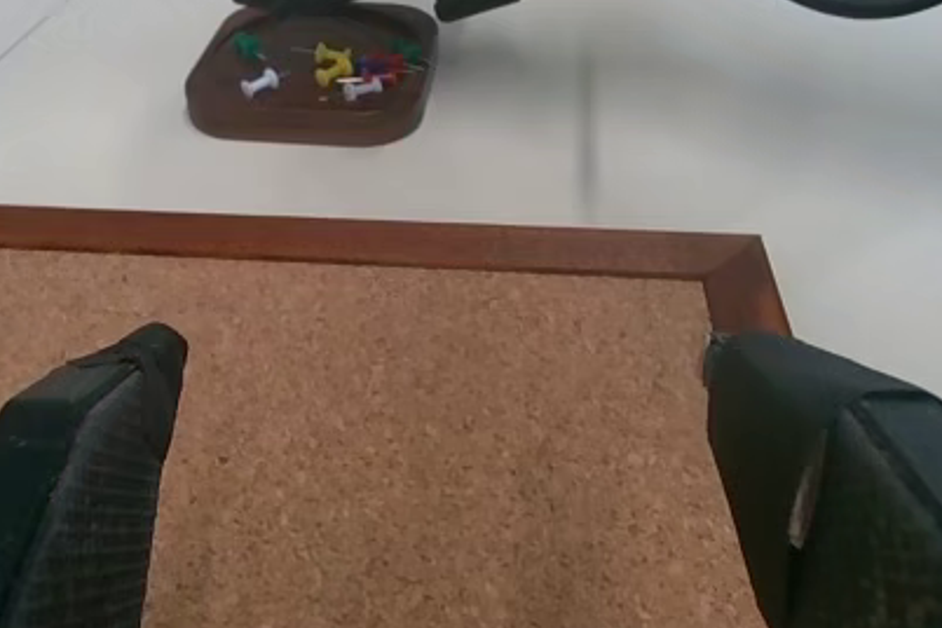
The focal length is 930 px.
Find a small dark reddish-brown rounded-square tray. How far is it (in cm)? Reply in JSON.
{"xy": [322, 104], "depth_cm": 31.9}
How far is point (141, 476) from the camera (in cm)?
8.9
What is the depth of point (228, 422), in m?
0.21
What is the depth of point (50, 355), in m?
0.23
